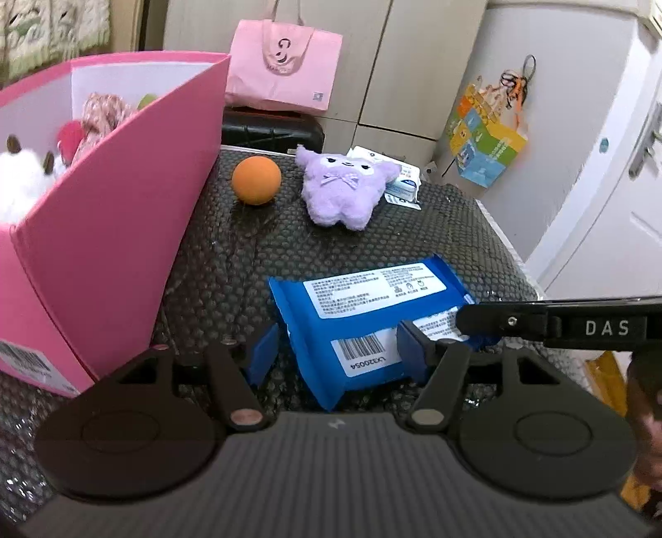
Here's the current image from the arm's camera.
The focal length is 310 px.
depth of the spot at (593, 226)
Give it in cm. Tell me briefly. Answer: The spot at (593, 226) sits about 58.3 cm away.
From where this photo was taken, how far away is the open pink box at (123, 206)? Give it in cm. Tell me briefly. Answer: It's about 9.6 cm away.
Of the blue wipes packet at (355, 306) and the orange ball at (257, 179), which lies nearer to the camera? Tell me briefly. Answer: The blue wipes packet is closest.
The purple plush toy at (339, 190) closer than 40 cm to the lens? True or false? Answer: True.
How far is the spot at (182, 253) away from the spot at (217, 237)? Give it in cm. Tell me briefly. Answer: approx 3.0 cm
Which one is closer up, the spot at (182, 253) or the spot at (234, 34)? Tell me briefly. Answer: Pretty sure it's the spot at (182, 253).
How far does the spot at (217, 237) lie from the point of view of this shot? Give it in cm. Tell me briefly. Answer: About 21.5 cm from the camera.
I need to know if the spot at (247, 419) is closer than 7 cm to the camera. True or false? Answer: True.
